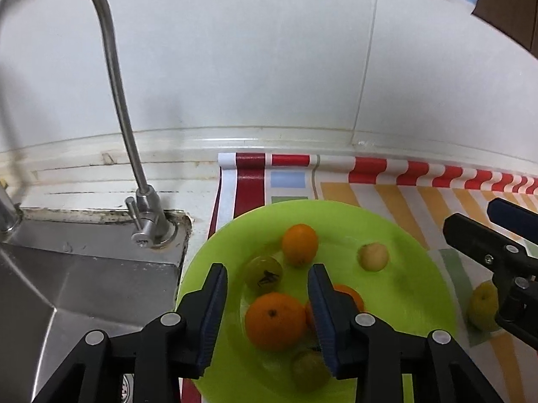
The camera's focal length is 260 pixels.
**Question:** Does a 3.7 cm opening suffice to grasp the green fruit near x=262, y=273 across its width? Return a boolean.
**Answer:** True

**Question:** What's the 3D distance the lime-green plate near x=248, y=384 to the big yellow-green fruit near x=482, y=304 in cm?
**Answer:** 19.9 cm

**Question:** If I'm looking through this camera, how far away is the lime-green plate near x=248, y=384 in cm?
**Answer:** 13.7 cm

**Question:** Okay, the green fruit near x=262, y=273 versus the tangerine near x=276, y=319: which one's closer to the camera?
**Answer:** The tangerine

